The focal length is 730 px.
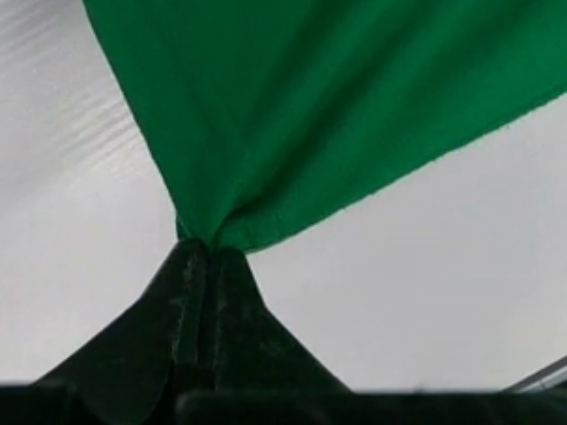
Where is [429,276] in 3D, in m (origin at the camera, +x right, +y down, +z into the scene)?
(0.071, 0.031, 0.366)

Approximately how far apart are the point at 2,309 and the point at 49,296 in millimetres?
21

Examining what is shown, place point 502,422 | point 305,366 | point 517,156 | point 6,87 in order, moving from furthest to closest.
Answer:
1. point 517,156
2. point 6,87
3. point 305,366
4. point 502,422

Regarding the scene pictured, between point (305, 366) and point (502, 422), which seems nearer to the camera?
point (502, 422)

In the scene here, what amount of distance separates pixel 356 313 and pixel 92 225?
0.137m

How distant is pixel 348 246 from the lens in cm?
34.6

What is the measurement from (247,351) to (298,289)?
26.5 cm

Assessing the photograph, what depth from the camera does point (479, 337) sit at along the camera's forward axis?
0.395 m

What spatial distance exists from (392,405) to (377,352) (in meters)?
0.358

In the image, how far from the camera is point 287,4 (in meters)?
0.247

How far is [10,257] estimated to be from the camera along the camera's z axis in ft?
1.016

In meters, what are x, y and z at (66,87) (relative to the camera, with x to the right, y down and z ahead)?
(-0.085, -0.049, 0.279)

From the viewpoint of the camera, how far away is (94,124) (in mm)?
289

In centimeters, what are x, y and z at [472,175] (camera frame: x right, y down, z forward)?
(8.7, -1.8, 34.2)

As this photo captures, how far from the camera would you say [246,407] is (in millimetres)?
34

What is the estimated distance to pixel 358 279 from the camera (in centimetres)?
35.7

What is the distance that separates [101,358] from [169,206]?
233 millimetres

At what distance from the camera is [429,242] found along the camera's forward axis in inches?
14.00

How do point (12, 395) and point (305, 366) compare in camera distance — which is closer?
point (12, 395)

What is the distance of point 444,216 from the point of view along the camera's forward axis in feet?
1.148

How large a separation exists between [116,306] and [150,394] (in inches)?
10.64

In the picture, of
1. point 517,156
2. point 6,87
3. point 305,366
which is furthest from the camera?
point 517,156

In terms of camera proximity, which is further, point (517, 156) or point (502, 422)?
point (517, 156)
